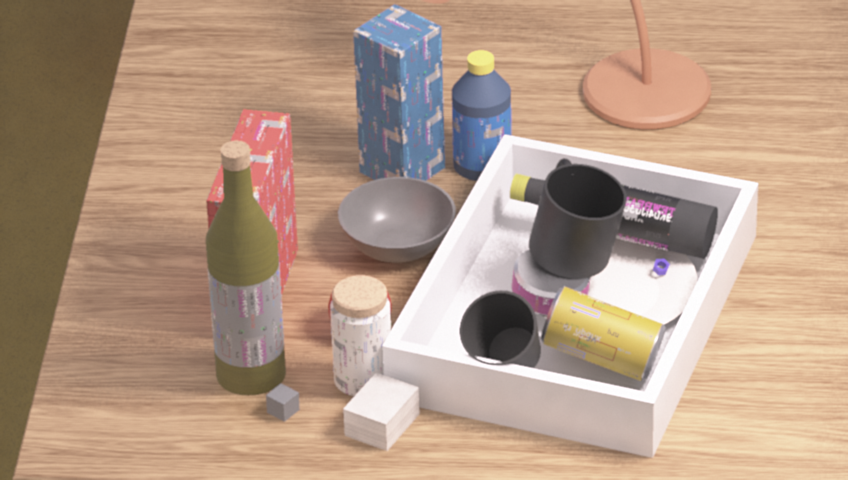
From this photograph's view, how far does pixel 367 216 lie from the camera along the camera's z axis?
4.003 m

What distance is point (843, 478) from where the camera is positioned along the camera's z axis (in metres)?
3.654

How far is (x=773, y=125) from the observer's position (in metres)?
4.151

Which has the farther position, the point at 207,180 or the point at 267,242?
the point at 207,180

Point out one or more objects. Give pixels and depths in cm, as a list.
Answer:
- jar (358,331): 371.3 cm
- can (603,333): 374.2 cm

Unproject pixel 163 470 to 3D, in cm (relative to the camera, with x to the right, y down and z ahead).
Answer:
(-27.3, 24.2, 369.0)

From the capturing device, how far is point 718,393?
3767 mm

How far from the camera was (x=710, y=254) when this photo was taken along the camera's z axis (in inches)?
155.65

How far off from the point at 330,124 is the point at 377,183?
193 millimetres

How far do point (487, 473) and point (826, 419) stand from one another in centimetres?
36.9

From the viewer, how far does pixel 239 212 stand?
11.997 feet

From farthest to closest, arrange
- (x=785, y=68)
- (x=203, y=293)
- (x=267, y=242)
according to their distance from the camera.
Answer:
(x=785, y=68) > (x=203, y=293) > (x=267, y=242)

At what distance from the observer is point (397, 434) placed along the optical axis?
12.194 feet

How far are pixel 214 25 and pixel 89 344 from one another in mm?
628

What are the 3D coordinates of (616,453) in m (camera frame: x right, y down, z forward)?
(0.202, 0.224, 3.694)

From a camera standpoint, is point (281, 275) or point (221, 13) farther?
point (221, 13)

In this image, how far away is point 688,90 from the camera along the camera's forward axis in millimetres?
4181

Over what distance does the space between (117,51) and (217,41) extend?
5.347 feet
